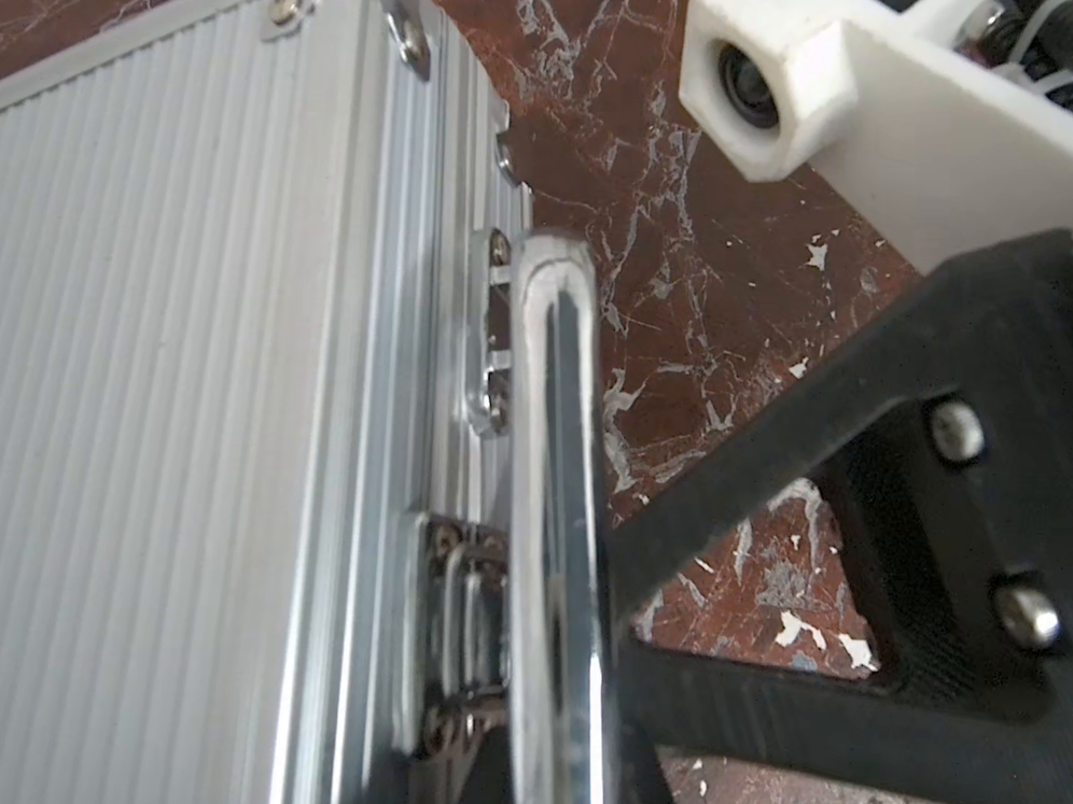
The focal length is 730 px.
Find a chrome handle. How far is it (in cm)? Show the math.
Location: (559, 656)
Edge pixels: (508, 620), (607, 615)
Apparent span = sqrt((607 - 508)^2 + (620 - 615)^2) = 99 px
True span: about 1.0 cm
Depth = focal length * true span / apparent span = 730 * 1.0 / 99 = 7.4 cm
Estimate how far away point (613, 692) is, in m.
0.074
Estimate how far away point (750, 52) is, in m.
0.131
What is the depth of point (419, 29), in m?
0.122
